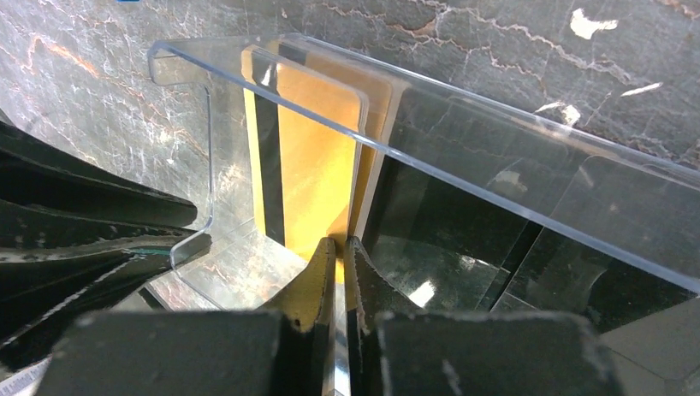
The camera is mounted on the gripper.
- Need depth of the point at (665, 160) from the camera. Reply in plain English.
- From where the picture was taken, the point at (665, 160) is about 4.1 in away.
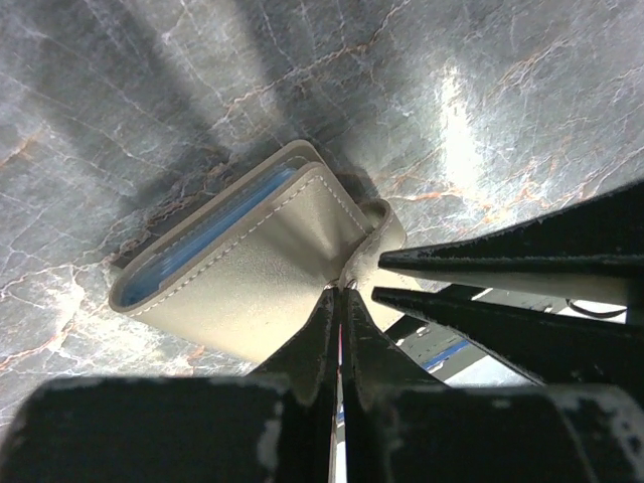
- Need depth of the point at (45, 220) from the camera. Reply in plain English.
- From where the picture was taken, the point at (45, 220) is about 4.6 in away.
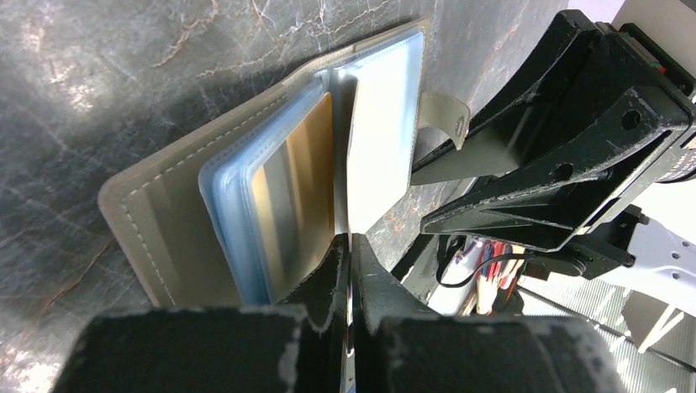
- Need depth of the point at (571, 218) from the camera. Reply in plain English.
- From where the picture was taken, the point at (571, 218) is about 7.4 in away.
